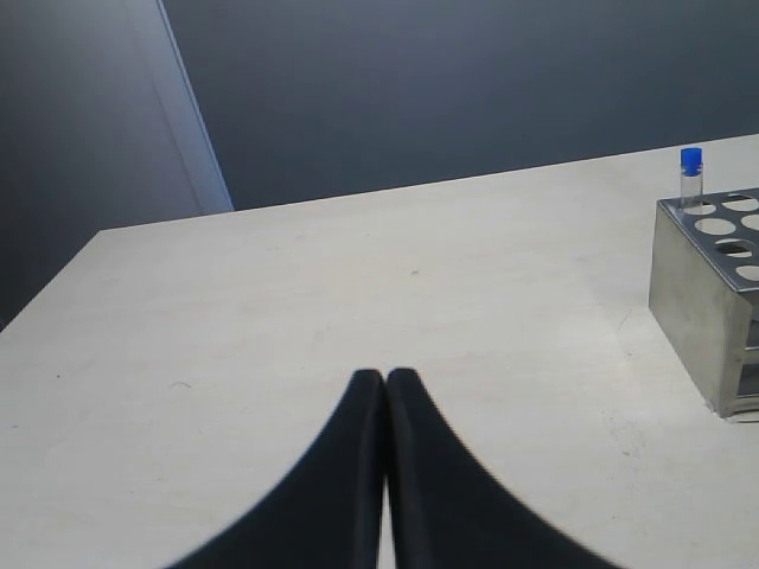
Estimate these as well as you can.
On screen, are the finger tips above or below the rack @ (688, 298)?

Below

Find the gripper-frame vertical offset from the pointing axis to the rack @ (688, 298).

Down 8.0 centimetres

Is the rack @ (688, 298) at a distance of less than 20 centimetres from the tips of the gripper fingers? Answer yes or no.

No

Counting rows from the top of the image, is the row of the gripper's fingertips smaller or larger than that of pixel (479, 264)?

Larger

